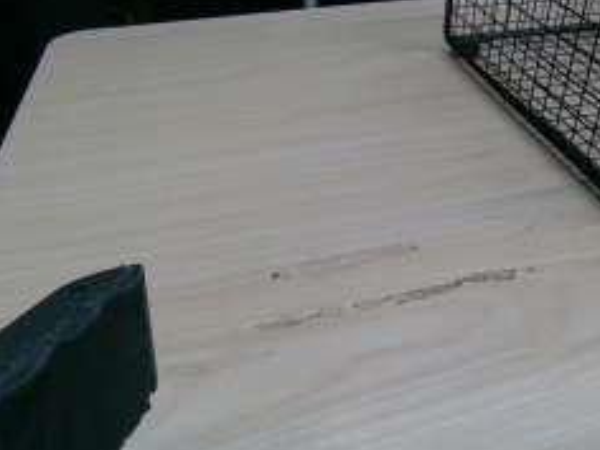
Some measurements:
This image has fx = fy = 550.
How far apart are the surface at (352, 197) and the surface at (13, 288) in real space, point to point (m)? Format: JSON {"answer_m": 0.135}
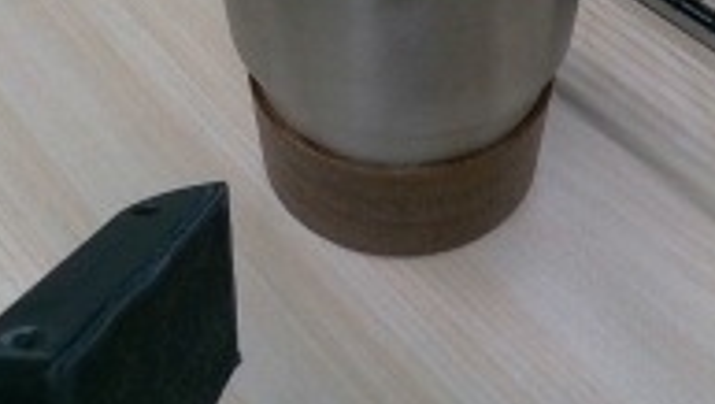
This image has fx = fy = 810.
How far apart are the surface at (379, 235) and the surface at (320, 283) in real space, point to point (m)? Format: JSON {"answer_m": 0.017}
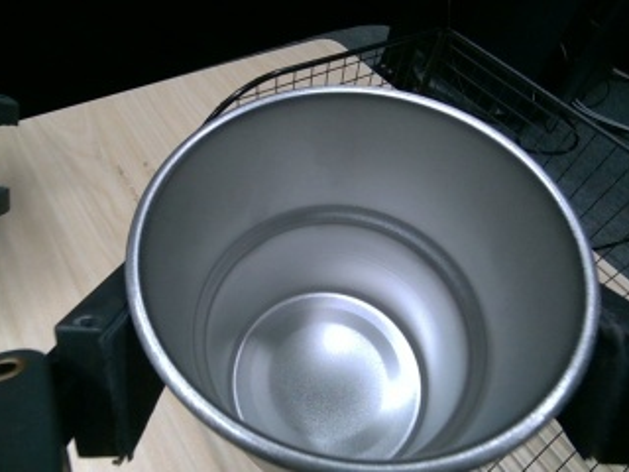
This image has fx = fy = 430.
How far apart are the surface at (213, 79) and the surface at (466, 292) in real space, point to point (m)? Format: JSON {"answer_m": 0.472}
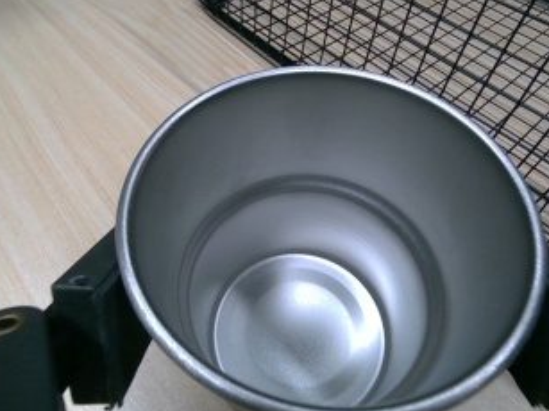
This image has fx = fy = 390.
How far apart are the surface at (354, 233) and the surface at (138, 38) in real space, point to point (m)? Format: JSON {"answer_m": 0.202}
